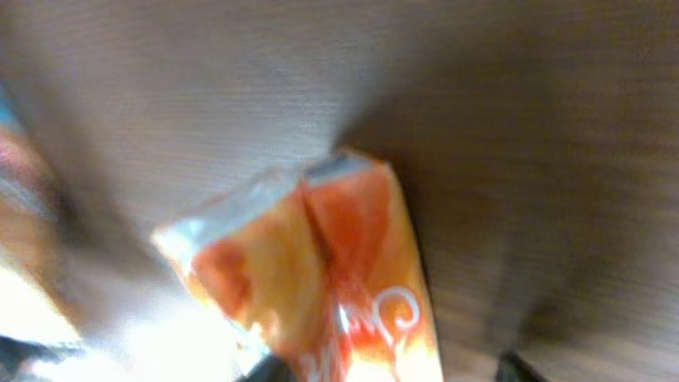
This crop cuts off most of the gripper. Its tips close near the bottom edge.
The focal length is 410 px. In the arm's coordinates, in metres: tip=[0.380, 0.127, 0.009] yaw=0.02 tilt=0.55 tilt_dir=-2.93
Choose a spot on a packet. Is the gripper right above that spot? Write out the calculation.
Packet: at (351, 185)
Going straight down, the gripper lands at: (397, 364)
Gap right in the picture ≈ -0.012 m
Gap up in the picture ≈ 0.043 m
Picture right, in the arm's axes = (cos(yaw), sin(yaw)) = (cos(0.02), sin(0.02)) = (1.000, 0.020)
Picture up, in the arm's axes = (-sin(yaw), cos(yaw)) = (-0.020, 1.000)
Move = gap right * picture right + gap up * picture up = -0.012 * (1.000, 0.020) + 0.043 * (-0.020, 1.000) = (-0.013, 0.043) m
New position = tip + move = (0.380, 0.127) + (-0.013, 0.043) = (0.367, 0.170) m
Distance to move = sqrt((-0.013)^2 + 0.043^2) = 0.045 m
Lined up (within 0.02 m)? 0.045 >= 0.02, so no
